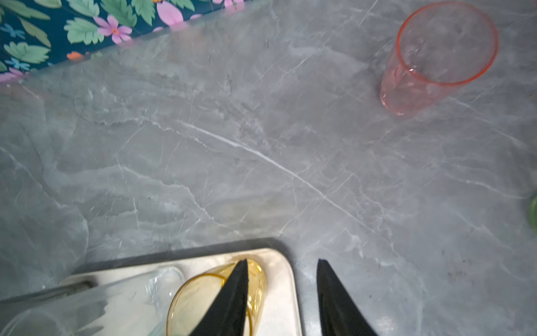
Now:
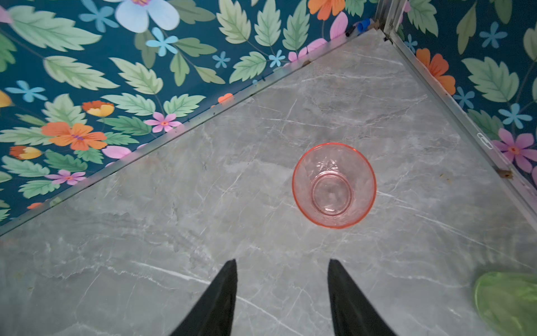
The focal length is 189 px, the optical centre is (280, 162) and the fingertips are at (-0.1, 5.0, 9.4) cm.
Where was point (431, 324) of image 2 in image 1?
[478, 223]
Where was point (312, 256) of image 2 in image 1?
[370, 146]
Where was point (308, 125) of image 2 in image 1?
[393, 22]
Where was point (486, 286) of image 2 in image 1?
out of view
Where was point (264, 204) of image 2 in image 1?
[327, 92]
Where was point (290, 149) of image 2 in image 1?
[366, 42]
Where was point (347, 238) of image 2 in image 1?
[411, 137]
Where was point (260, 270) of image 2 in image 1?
[312, 150]
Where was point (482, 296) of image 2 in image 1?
out of view
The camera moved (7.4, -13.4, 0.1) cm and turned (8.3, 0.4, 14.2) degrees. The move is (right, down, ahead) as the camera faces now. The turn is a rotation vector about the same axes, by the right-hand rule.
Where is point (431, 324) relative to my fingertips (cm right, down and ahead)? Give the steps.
Same point in image 1: (478, 223)
Lens distortion: small
Corrected for the turn = (478, 223) rotated by (-8.3, -0.4, -14.2) degrees = (496, 201)
Shift in y = 201 − 324 = -123 px
Pixels from centre = 201 − 162 = 39 px
Depth = (focal length × move down − pixels from centre × move ahead) / shift = (189 × (-13.4) − 39 × 0.1) / (-123) = (-2532.6 − 3.9) / (-123) = -2536.5 / (-123) = 20.6 cm
Right of the camera ≈ 16.4 cm
Down from the camera ≈ 16.7 cm
From the fingertips = (right, down, depth) − fingertips = (16.4, 16.7, 20.6) − (-0.1, 5.0, 9.4) = (16.5, 11.7, 11.2) cm
Between the fingers? no
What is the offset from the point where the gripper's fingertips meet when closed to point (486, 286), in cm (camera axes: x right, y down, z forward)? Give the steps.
Same point in image 1: out of view, so can't triangulate
Depth ≈ 19.9 cm
Right of the camera ≈ 21.8 cm
Down from the camera ≈ 12.4 cm
From the fingertips = (right, down, depth) − fingertips = (21.8, 12.4, 19.9) − (-0.1, 5.0, 9.4) = (21.9, 7.4, 10.5) cm
Between the fingers? no
